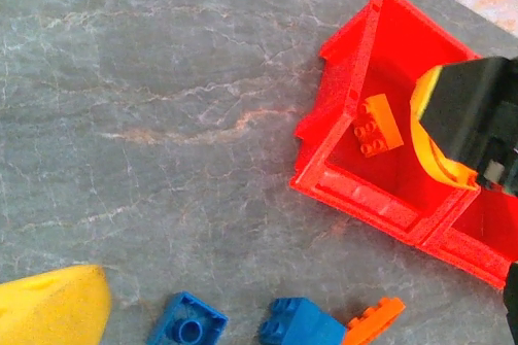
<question>What is the projected distance from the fingertips to the small studded brick along the approach direction, in millimeters? A rough figure will do. Tell me briefly.</question>
<answer>241 millimeters from the fingertips.</answer>
<question>Estimate the left/right move needed to align the gripper with the small studded brick. I need it in millimeters. A rough figure will do. Tell me briefly.</question>
<answer>That's 62 millimeters to the right.</answer>
